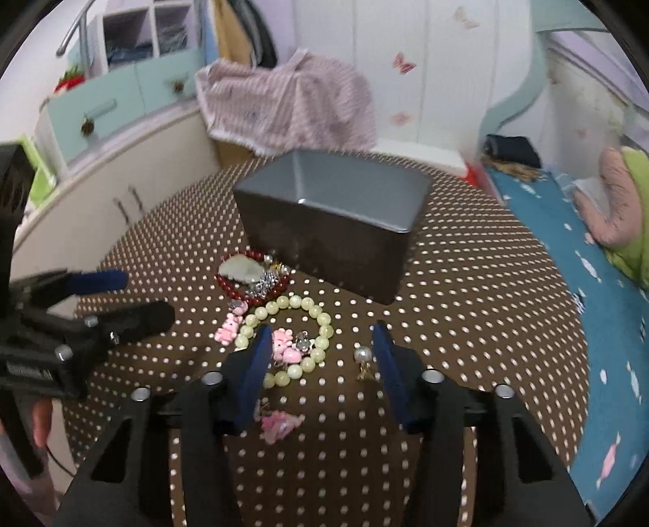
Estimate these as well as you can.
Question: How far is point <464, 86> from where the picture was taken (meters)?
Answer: 0.943 meters

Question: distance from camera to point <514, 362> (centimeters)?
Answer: 13.7 centimeters

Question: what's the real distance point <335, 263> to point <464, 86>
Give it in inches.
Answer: 59.0 inches

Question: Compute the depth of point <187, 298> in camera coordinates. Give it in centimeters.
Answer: 20.1 centimeters

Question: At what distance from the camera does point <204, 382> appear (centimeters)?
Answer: 7.1 centimeters

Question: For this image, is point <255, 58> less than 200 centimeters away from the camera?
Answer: Yep

